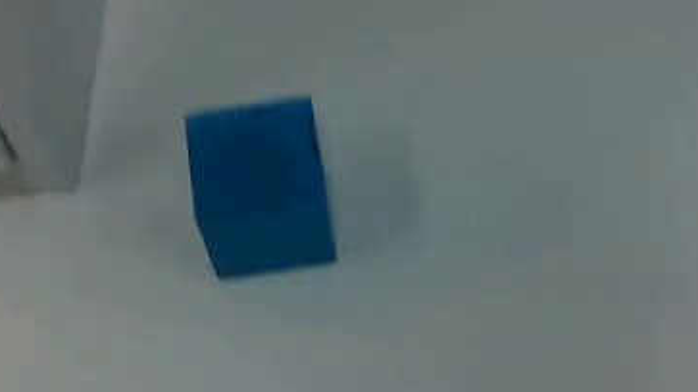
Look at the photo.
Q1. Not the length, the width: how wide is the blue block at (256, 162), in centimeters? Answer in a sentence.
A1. For the blue block at (256, 162), the width is 4.9 centimeters.

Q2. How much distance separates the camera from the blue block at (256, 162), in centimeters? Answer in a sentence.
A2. The z-distance from the camera to the blue block at (256, 162) is 43.5 centimeters.

